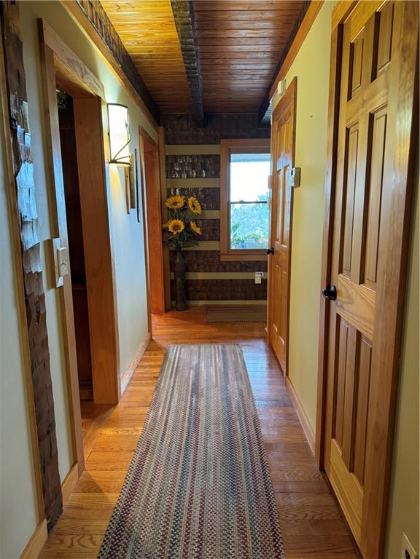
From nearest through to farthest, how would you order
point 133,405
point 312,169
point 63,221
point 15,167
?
point 15,167 → point 63,221 → point 312,169 → point 133,405

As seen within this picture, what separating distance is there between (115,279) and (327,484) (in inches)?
68.9

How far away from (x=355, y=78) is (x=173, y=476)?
1.97m

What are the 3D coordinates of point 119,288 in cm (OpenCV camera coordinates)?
(-67, 7, 250)

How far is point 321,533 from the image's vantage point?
1394mm

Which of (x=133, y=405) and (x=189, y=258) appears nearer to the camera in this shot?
(x=133, y=405)

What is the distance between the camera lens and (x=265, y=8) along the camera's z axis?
212 centimetres

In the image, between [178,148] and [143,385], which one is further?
[178,148]

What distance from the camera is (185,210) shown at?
179 inches

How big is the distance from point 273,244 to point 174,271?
6.11ft

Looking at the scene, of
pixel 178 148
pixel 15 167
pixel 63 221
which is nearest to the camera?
pixel 15 167

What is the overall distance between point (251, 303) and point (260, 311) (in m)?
0.35

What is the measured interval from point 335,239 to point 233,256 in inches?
125

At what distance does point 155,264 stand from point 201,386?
2323mm

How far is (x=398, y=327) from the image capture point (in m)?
0.96

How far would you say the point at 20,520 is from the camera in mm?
1189

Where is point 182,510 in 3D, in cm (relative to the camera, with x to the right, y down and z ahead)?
(-12, 103, 149)

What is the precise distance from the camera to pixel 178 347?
11.1 feet

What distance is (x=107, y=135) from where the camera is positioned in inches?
87.4

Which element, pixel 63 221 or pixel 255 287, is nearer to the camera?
pixel 63 221

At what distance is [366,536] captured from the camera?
3.85ft

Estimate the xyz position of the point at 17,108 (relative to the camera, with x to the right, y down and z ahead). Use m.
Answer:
(-0.66, -0.59, 1.16)

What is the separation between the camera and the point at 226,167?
4.48 meters
